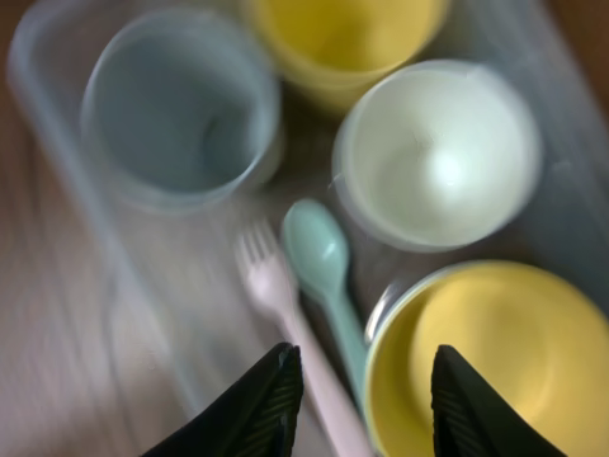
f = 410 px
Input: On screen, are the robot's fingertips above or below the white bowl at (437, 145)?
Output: below
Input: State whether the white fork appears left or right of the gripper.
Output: left
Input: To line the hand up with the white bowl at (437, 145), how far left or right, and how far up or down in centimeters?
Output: right by 3.2 centimetres and up by 2.9 centimetres
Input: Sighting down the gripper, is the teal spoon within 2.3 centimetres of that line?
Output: no
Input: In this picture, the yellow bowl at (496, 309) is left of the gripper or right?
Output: right
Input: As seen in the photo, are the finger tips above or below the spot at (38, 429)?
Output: above
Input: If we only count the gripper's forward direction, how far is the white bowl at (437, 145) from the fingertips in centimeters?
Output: 10.7 centimetres
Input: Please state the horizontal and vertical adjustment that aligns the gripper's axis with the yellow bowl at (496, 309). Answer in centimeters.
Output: right by 7.5 centimetres and down by 6.6 centimetres
